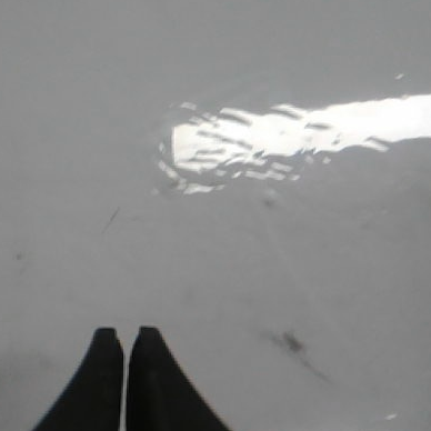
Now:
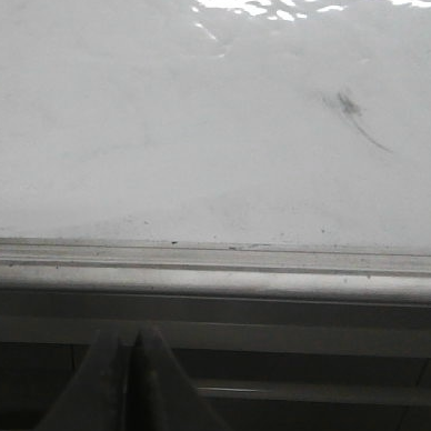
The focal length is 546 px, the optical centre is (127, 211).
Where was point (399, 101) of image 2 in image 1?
[334, 338]
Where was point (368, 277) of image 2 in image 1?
out of view
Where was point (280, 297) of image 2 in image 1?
out of view
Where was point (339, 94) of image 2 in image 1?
[285, 334]
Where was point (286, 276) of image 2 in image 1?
out of view
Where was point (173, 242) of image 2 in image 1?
out of view
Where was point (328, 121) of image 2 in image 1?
[279, 357]
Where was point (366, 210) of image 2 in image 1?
out of view
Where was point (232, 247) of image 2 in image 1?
out of view
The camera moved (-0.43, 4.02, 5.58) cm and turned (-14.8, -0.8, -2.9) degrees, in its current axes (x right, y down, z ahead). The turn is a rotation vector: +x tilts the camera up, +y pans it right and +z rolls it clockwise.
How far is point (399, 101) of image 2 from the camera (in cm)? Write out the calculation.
Same point in image 1: (334, 338)
Lens distortion: small
Without the rotation = (334, 338) rotated by (14.8, 0.8, 2.9) degrees = (334, 205)
Parallax in y = 205 - 101 = 104 px
Pixels from centre = 205 - 211 = -6 px
Depth = (focal length · move down - pixels from centre · move ahead) / parallax = (546 · 4.02 - (-6) · 5.58) / 104 = (2194.92 - (-33.48)) / 104 = 2228.4 / 104 = 21.4 cm
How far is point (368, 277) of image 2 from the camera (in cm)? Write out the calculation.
Same point in image 1: out of view, so can't triangulate
Estimated depth ≈ 20.9 cm
